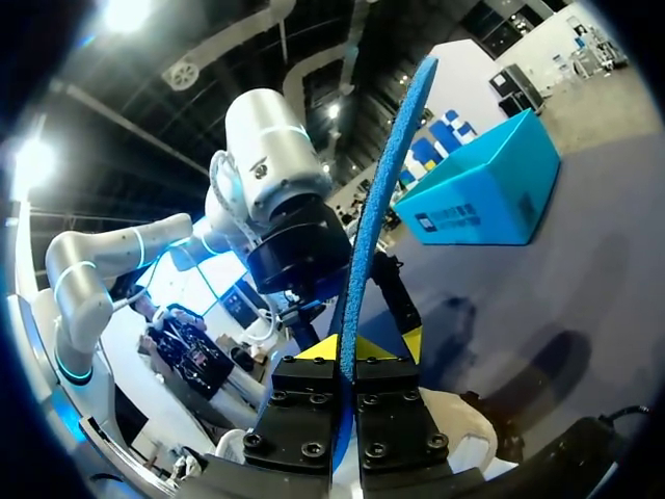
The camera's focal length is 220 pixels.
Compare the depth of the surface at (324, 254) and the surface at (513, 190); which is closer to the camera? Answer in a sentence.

It's the surface at (324, 254).

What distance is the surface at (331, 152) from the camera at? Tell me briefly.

Approximately 7.499 m.

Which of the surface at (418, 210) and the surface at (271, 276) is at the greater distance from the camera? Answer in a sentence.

The surface at (418, 210) is the more distant one.

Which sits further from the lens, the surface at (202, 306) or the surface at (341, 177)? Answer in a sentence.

The surface at (341, 177) lies farther out.

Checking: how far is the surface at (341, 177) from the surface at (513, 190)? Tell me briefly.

Around 7.850 m, point to point.

